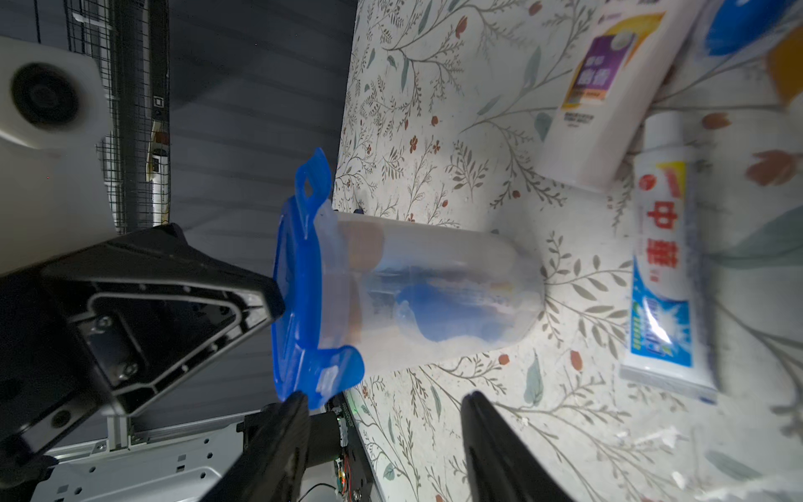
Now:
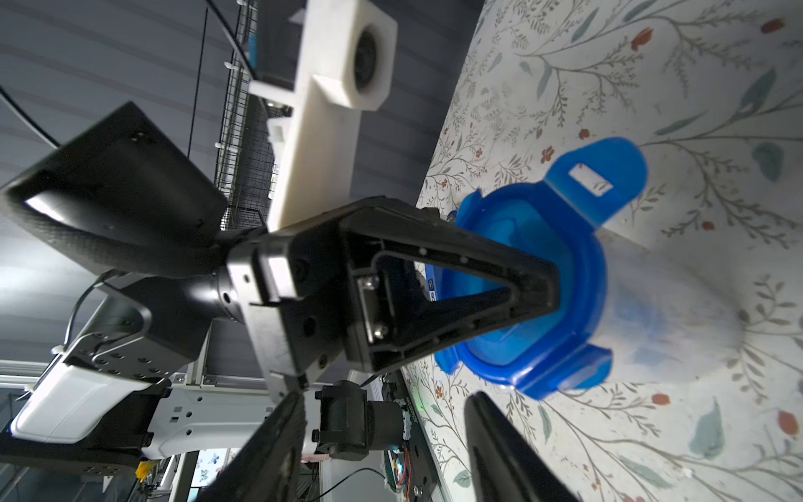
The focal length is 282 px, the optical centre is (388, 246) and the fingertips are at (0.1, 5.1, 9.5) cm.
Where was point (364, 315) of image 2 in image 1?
[96, 360]
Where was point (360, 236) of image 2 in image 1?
[68, 282]
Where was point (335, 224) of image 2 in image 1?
[35, 273]
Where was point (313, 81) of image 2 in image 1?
out of view
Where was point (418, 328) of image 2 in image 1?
[172, 358]
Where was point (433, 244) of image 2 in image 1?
[151, 279]
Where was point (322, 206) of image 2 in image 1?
[48, 251]
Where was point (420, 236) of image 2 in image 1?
[136, 273]
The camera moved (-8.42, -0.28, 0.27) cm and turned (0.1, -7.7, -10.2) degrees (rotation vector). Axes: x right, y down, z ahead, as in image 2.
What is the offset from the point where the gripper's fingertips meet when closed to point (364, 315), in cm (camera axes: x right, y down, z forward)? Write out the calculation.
Match in image 1: (96, 360)
Lens distortion: small
Corrected for the turn = (96, 360) rotated by (-0.1, 7.7, 10.2) degrees = (152, 303)
Parallax in x = 152 − 364 = -212 px
Pixels from centre = 152 − 388 = -236 px
Depth = (focal length × move right − pixels from centre × move ahead) / parallax = (282 × (-8.42) − (-236) × 0.27) / (-212) = (-2374.44 − (-63.72)) / (-212) = -2310.72 / (-212) = 10.9 cm
Right of the camera ≈ -0.9 cm
Down from the camera ≈ 2.5 cm
From the fingertips = (right, down, depth) − fingertips = (-0.9, 2.5, 10.9) − (0.1, 5.1, 9.5) = (-1.0, -2.6, 1.4) cm
Between the fingers? no
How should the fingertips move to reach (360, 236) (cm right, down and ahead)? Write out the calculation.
Match in image 1: (68, 282)
Lens distortion: small
Corrected for the turn = (68, 282) rotated by (-0.1, 7.7, 10.2) degrees = (142, 231)
Parallax in x = 142 − 360 = -218 px
Pixels from centre = 142 − 388 = -246 px
Depth = (focal length × move right − pixels from centre × move ahead) / parallax = (282 × (-8.42) − (-246) × 0.27) / (-218) = (-2374.44 − (-66.42)) / (-218) = -2308.02 / (-218) = 10.6 cm
Right of the camera = (x − centre x) × depth / focal length = (360 − 388) × 10.6 / 282 = -1.1 cm
Down from the camera = (y − centre y) × depth / focal length = (236 − 246) × 10.6 / 282 = -0.4 cm
From the fingertips = (right, down, depth) − fingertips = (-1.1, -0.4, 10.6) − (0.1, 5.1, 9.5) = (-1.2, -5.5, 1.1) cm
Between the fingers? no
